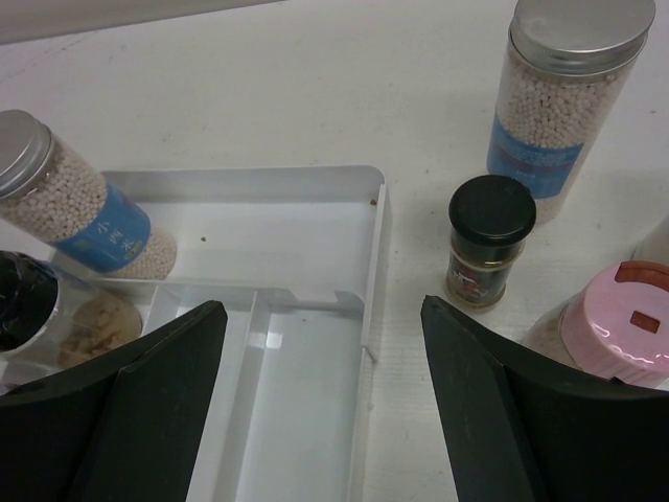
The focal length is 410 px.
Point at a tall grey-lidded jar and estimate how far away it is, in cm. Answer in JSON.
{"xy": [570, 105], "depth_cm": 20.0}
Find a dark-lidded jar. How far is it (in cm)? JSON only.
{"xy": [21, 303], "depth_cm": 23.0}
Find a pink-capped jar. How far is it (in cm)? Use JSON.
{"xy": [627, 319], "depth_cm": 16.2}
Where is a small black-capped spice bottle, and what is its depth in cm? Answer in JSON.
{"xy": [489, 247], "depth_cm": 19.5}
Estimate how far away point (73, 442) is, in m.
0.064
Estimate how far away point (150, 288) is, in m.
0.308
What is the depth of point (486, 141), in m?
0.344
